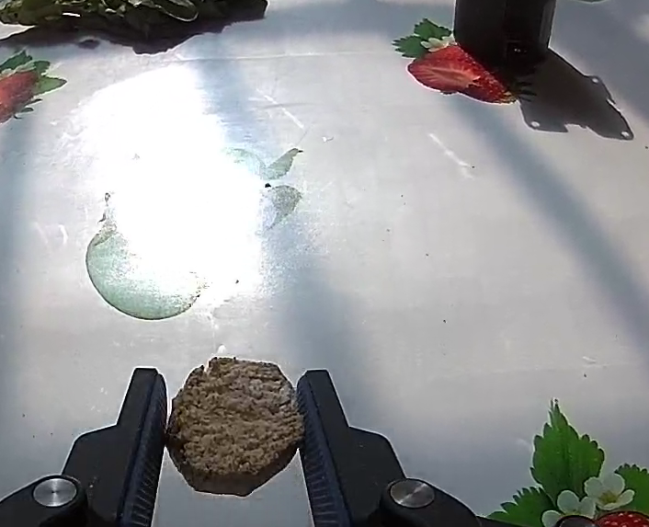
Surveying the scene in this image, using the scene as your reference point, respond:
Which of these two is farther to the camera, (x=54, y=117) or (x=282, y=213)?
(x=54, y=117)

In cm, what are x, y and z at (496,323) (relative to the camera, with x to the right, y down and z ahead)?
(5.5, 1.9, 17.2)

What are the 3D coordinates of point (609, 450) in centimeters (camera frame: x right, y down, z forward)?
(8.4, 5.3, 14.2)

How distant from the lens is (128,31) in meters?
0.32

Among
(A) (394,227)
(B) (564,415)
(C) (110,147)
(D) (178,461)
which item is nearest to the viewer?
(D) (178,461)

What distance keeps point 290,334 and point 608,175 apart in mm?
154

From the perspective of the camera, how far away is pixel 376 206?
20.8cm

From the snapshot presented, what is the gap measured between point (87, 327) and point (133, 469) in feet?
0.33

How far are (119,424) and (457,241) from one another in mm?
136

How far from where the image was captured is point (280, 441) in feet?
0.35

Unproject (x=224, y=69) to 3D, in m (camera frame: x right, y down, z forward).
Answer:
(-0.050, -0.101, 0.278)

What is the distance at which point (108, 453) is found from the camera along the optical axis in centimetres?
8.7

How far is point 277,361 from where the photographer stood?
165 millimetres

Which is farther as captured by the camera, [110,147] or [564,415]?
[110,147]

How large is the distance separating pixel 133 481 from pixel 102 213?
147mm

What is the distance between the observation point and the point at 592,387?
0.511ft

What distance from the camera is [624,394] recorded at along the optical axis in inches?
6.04

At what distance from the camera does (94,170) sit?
224 millimetres

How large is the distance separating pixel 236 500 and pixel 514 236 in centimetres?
13.0

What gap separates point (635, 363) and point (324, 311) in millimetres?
104

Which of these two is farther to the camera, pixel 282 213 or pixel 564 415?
pixel 282 213

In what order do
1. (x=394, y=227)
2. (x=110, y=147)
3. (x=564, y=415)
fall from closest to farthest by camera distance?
(x=564, y=415) < (x=394, y=227) < (x=110, y=147)

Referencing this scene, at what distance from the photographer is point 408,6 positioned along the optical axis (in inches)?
12.97
